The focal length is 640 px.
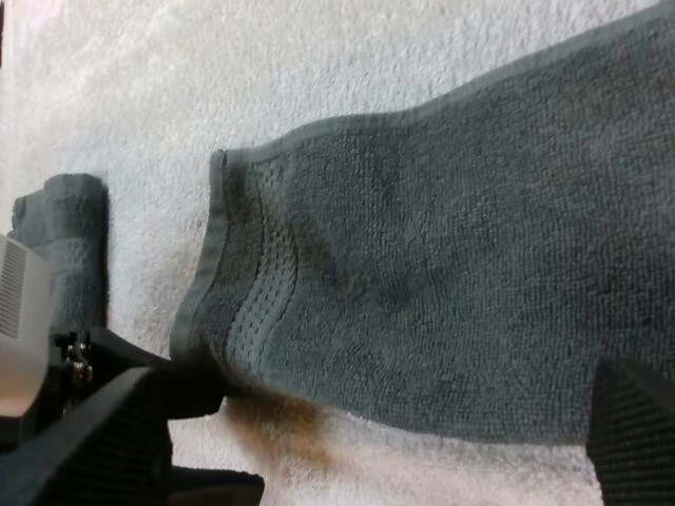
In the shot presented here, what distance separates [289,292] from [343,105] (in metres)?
0.10

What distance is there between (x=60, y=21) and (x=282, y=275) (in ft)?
1.31

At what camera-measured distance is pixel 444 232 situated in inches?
10.52

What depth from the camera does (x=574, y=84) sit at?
235 mm

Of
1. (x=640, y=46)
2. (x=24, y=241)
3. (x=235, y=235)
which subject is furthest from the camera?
(x=24, y=241)

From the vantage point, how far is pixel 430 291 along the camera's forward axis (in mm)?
267

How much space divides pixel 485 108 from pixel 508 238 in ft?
0.18

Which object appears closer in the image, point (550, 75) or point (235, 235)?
point (550, 75)

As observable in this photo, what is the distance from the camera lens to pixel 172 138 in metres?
0.43

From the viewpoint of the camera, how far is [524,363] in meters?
0.23

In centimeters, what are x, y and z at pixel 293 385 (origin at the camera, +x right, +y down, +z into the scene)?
(-2.5, 5.9, 30.9)

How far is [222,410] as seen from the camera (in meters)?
0.37

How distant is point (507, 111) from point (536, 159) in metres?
0.02

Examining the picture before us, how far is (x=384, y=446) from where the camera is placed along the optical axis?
0.953ft

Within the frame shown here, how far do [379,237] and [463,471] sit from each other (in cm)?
10.6

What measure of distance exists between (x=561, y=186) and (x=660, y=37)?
0.06m

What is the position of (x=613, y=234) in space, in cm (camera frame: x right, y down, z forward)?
(9.0, -1.0, 21.7)

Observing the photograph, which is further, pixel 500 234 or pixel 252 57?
pixel 252 57

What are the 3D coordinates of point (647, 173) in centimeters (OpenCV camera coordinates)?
(10.0, -3.0, 21.5)

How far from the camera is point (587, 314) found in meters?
0.22

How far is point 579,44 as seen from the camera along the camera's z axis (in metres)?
0.23

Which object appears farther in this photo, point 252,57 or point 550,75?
point 252,57

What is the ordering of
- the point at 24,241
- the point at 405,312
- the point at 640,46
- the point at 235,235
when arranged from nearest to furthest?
the point at 640,46 → the point at 405,312 → the point at 235,235 → the point at 24,241
